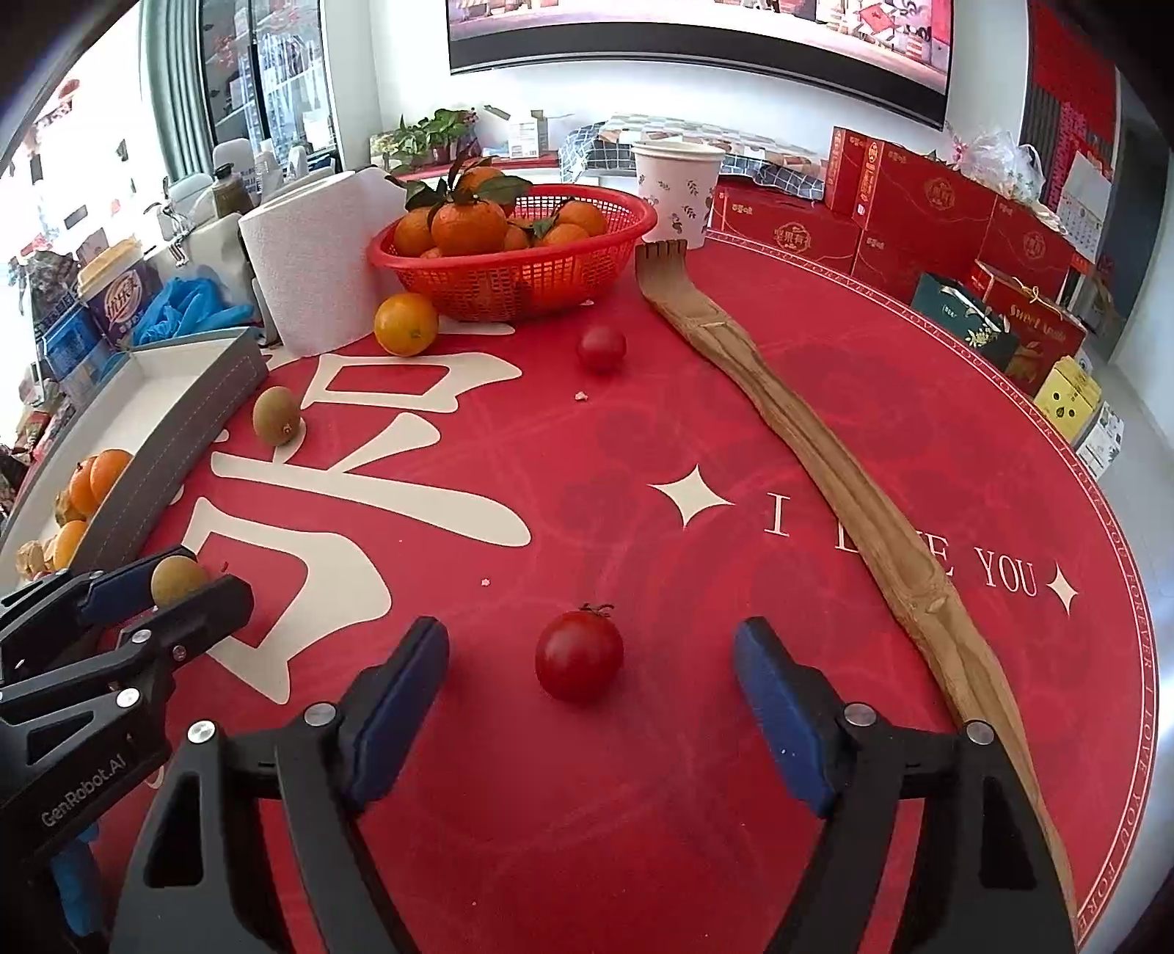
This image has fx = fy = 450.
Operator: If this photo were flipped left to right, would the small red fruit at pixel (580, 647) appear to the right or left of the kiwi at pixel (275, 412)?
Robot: Left.
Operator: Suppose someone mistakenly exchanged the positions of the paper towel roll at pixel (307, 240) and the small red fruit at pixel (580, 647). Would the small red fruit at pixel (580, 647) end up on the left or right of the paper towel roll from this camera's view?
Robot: Left.
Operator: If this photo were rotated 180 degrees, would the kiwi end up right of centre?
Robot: Yes.
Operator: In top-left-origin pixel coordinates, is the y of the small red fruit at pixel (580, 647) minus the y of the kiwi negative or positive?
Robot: Positive.
